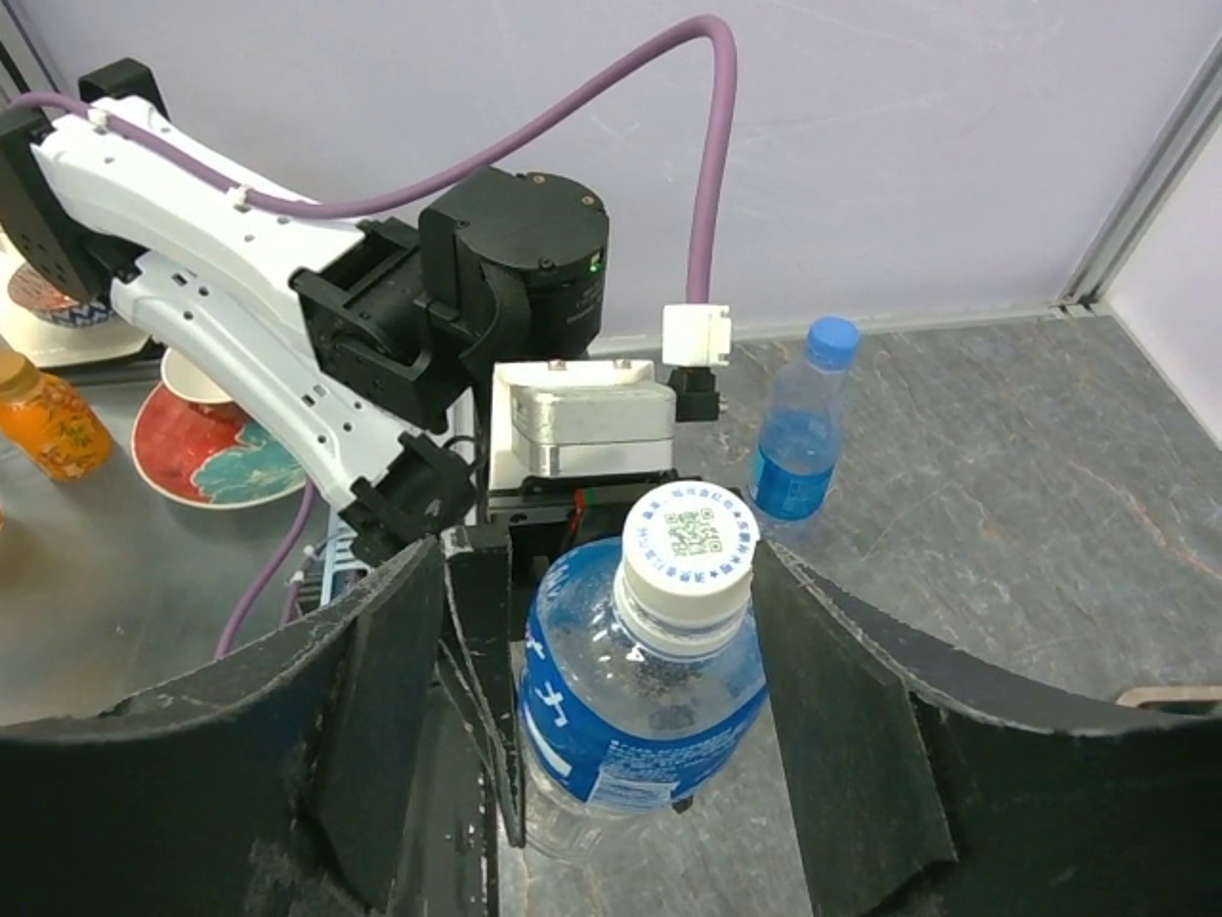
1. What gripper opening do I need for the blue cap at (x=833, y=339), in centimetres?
3.2 centimetres
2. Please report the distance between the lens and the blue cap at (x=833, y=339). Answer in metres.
0.482 metres
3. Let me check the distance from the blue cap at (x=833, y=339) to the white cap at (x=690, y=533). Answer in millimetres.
362 millimetres
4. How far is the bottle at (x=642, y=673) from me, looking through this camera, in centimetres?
17.5 centimetres
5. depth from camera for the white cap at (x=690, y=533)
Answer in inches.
6.2 inches
